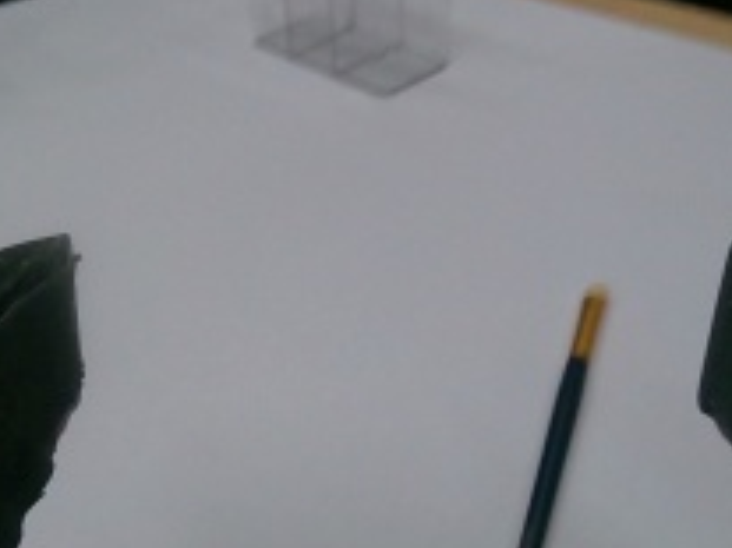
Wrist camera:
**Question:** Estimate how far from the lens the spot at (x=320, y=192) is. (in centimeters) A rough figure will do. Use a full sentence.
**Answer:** The spot at (x=320, y=192) has a depth from the camera of 37 cm.

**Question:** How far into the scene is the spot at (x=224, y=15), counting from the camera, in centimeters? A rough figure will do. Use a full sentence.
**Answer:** In this image, the depth of the spot at (x=224, y=15) is roughly 55 cm.

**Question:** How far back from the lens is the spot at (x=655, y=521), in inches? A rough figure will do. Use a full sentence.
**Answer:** Along the camera's viewing axis, the spot at (x=655, y=521) is 9 in out.

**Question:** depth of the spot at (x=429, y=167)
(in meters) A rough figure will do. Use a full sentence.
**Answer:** Seen from the camera, the spot at (x=429, y=167) lies at a depth of 0.38 m.

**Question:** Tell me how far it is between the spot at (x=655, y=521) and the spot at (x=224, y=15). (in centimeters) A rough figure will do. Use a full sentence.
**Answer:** Between the spot at (x=655, y=521) and the spot at (x=224, y=15), the distance is 45 cm.

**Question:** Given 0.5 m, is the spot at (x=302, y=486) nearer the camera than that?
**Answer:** Yes.

